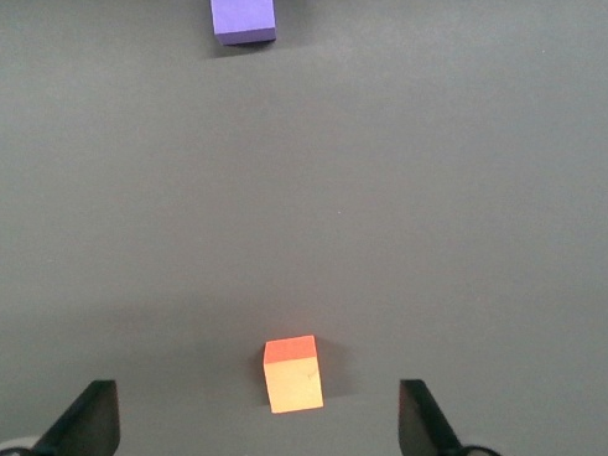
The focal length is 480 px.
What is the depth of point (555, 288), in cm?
58.0
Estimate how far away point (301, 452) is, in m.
0.63
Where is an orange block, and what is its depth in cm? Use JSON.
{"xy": [292, 373], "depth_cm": 54.6}
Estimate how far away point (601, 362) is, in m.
0.60
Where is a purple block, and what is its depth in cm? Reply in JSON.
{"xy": [242, 3], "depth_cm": 47.5}
